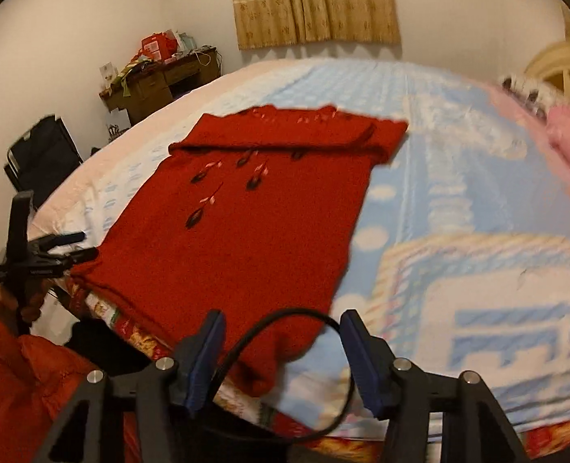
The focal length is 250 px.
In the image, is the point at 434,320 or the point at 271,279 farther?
the point at 271,279

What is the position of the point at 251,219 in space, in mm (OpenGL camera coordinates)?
(-35, 13, -267)

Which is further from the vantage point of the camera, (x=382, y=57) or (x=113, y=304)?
(x=382, y=57)

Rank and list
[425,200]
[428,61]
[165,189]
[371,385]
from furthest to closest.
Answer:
[428,61] → [165,189] → [425,200] → [371,385]

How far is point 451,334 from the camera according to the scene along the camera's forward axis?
0.15 meters

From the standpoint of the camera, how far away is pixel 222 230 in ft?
0.87

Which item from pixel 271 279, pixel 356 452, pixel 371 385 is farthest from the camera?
pixel 271 279

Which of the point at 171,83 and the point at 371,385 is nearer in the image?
the point at 371,385

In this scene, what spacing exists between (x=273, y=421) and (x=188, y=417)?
0.361ft

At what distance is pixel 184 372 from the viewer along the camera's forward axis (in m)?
0.07

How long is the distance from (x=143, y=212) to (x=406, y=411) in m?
0.37

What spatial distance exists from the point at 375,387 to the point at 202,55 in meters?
2.85

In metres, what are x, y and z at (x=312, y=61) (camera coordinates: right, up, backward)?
(0.143, 0.891, -1.081)

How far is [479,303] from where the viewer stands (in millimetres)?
156

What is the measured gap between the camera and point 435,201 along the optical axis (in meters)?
0.24

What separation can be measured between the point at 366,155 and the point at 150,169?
1.284 feet

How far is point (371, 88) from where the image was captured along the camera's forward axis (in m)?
0.62

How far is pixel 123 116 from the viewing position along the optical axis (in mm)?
1730

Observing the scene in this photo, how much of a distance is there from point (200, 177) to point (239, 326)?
24.7 centimetres

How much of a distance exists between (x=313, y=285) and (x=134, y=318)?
0.17 metres

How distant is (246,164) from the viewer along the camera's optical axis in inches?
13.84

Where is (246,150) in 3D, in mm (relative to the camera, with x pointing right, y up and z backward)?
(-61, 130, -384)

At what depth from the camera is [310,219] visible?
25.0 centimetres
